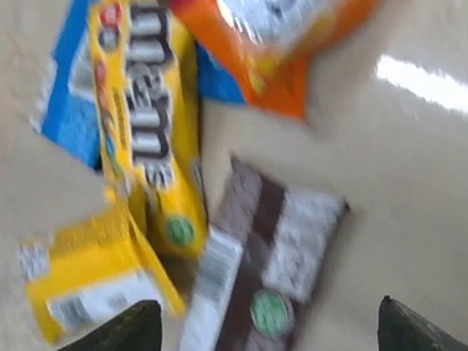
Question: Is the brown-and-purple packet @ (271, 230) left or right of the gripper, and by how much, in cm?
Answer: 0.1cm to the right or so.

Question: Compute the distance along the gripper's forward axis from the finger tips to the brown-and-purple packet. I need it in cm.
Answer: 6.0cm along the approach axis.

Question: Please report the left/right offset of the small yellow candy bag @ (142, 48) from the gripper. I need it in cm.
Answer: 5.5cm to the left, approximately.

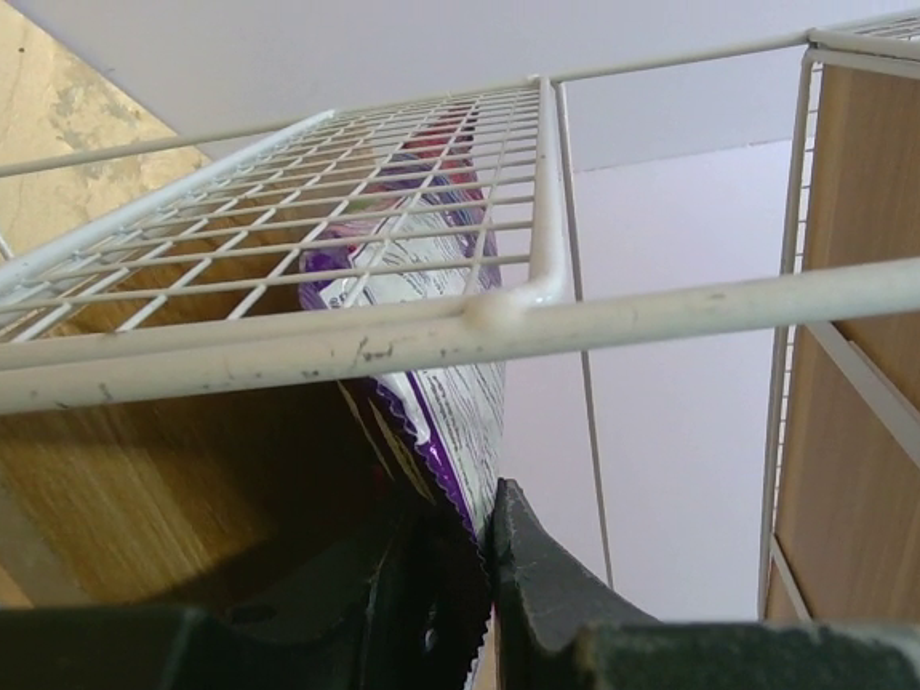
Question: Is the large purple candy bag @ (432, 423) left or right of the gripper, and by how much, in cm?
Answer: 0.2cm to the left or so.

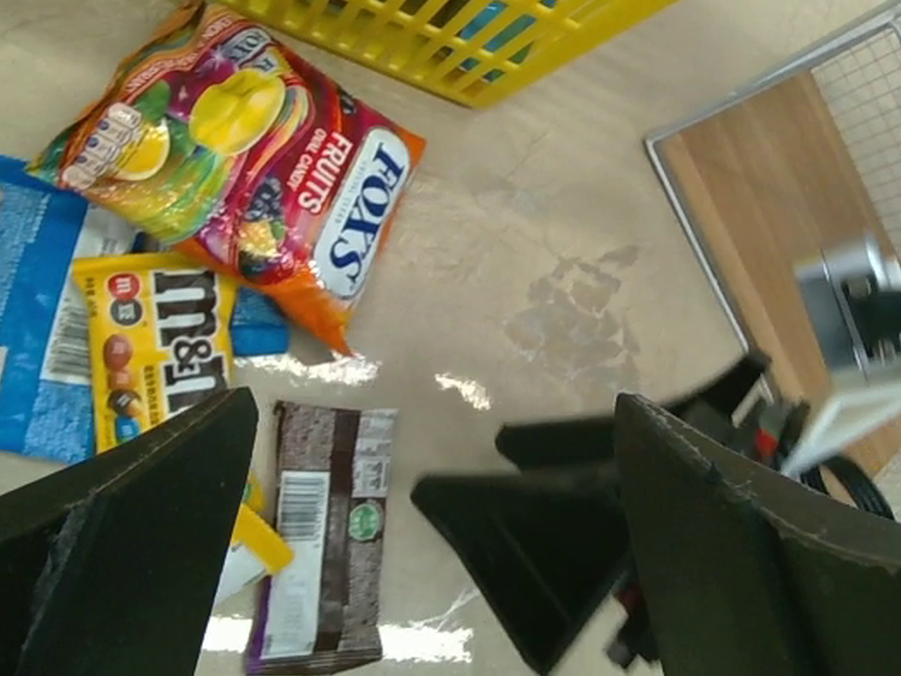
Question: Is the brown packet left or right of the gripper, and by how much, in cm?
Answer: 6.2cm to the left or so.

